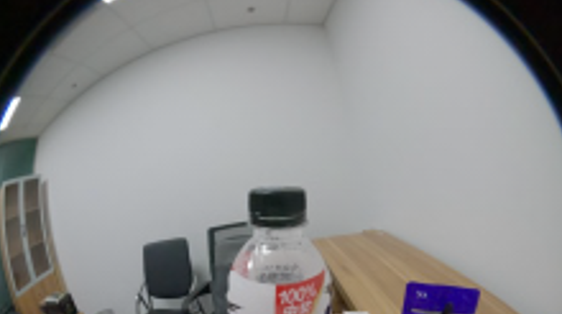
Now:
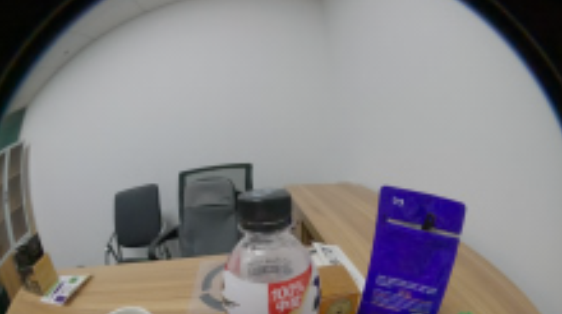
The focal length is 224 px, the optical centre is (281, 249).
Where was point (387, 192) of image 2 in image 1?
[412, 288]
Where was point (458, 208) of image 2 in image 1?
[472, 294]
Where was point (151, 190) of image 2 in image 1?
[180, 244]
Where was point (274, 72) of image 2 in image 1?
[292, 121]
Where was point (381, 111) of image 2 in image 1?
[400, 156]
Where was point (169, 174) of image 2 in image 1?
[195, 226]
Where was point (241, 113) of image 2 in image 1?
[264, 166]
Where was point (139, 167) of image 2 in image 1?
[166, 219]
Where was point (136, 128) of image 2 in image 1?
[160, 180]
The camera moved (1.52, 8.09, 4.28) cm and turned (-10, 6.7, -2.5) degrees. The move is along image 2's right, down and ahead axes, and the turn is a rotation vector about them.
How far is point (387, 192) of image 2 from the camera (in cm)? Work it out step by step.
Same point in image 1: (412, 288)
Lens distortion: too large to triangulate
Depth by eye ≈ 24.8 cm
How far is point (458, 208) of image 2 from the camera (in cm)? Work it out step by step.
Same point in image 1: (472, 294)
Lens distortion: too large to triangulate
Depth by eye ≈ 20.2 cm
